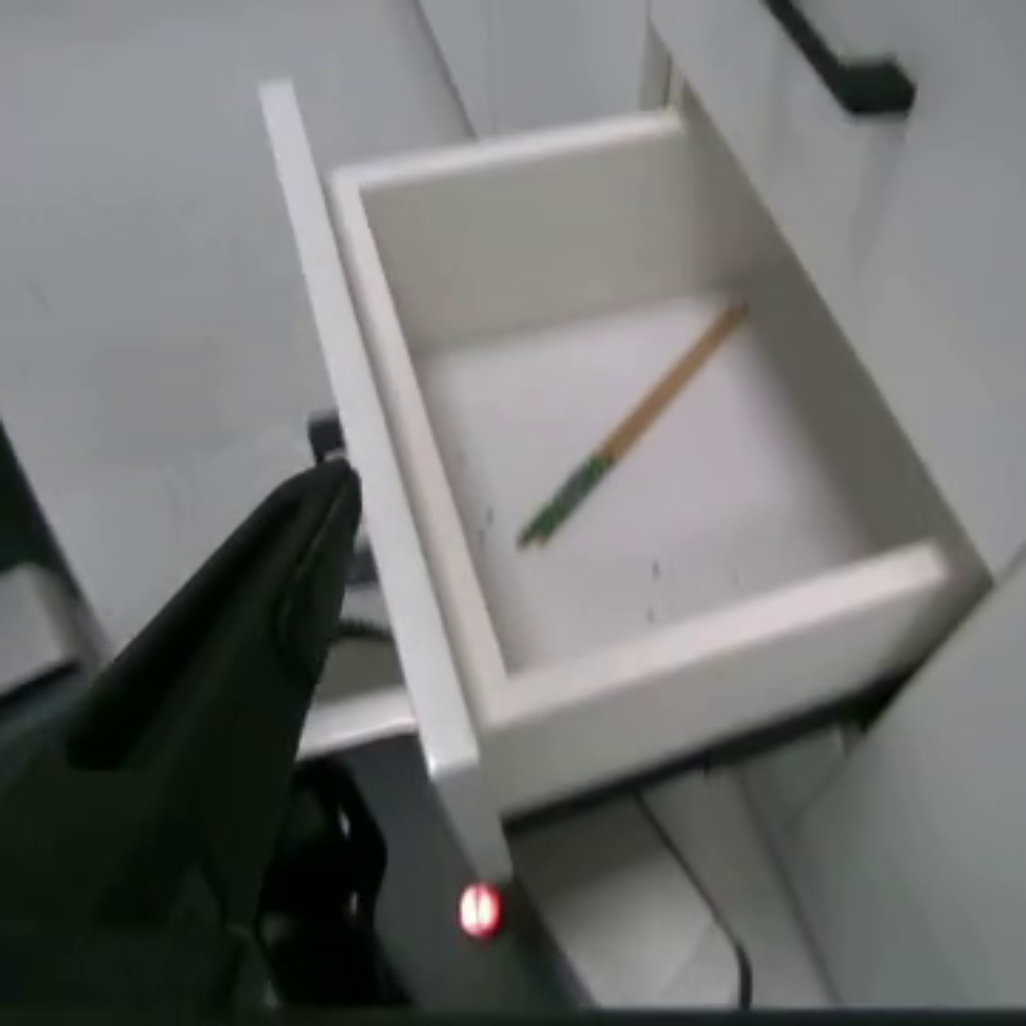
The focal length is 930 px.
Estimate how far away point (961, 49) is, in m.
0.283
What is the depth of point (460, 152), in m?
0.507
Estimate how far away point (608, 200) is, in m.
0.555
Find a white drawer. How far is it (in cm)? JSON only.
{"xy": [745, 608], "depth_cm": 37.4}
